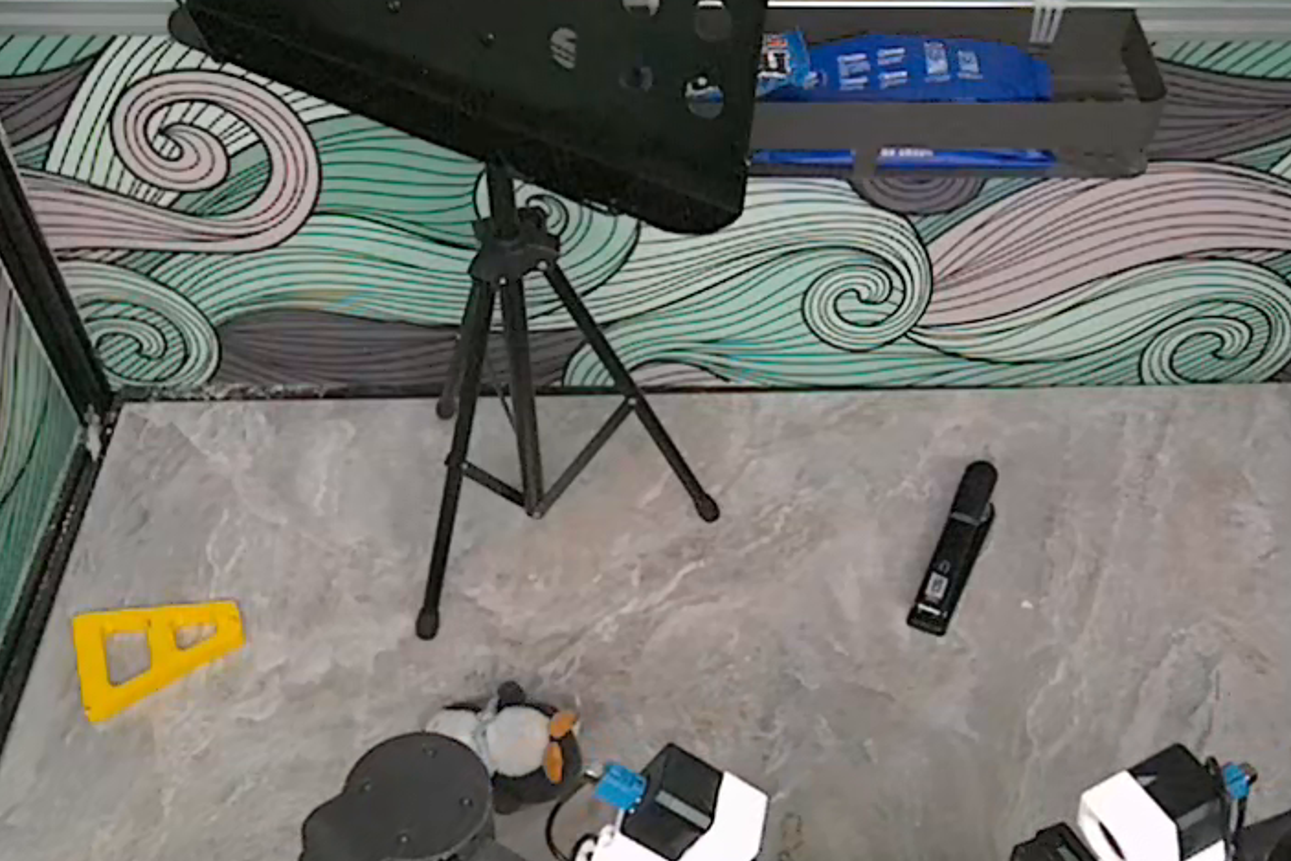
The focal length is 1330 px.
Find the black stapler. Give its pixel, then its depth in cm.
(974, 503), 108.6 cm
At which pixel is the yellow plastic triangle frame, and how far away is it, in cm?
(133, 656), 103.7 cm
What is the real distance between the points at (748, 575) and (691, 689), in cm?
12.7
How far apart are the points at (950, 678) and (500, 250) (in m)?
0.473
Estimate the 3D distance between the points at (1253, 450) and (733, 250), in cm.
49.7
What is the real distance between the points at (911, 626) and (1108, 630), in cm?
15.7
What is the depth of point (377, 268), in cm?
119.1
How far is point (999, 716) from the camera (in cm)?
101.6
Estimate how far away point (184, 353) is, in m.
1.243
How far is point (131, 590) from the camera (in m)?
1.095
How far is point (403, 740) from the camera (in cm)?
51.8
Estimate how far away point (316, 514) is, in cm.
113.8
